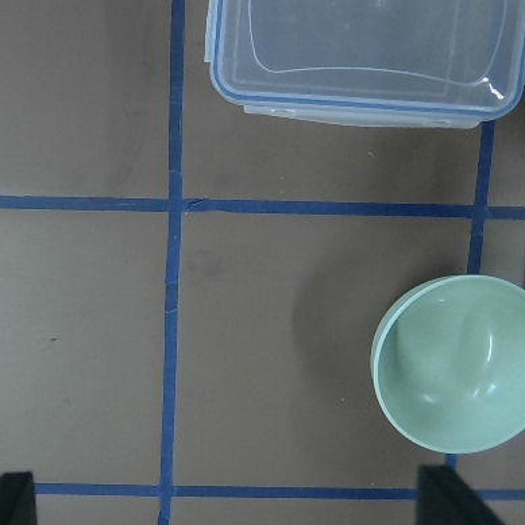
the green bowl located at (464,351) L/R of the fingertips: right
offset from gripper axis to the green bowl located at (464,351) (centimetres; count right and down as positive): 22, 6
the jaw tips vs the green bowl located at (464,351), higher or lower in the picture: lower
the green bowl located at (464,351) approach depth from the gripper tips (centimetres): 34
